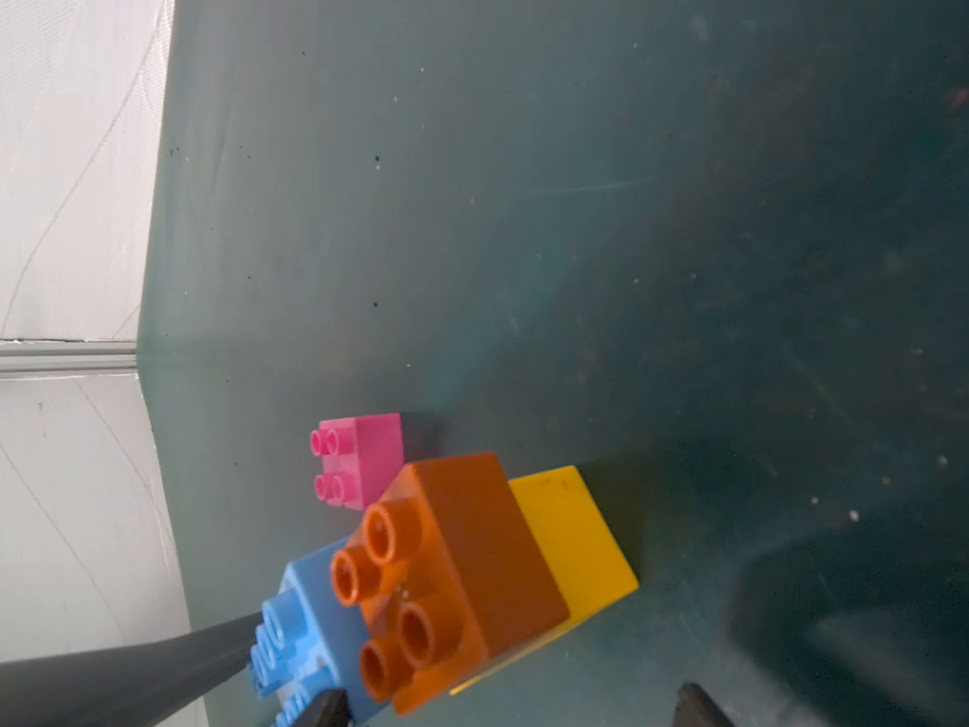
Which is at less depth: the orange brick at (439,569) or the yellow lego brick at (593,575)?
The orange brick.
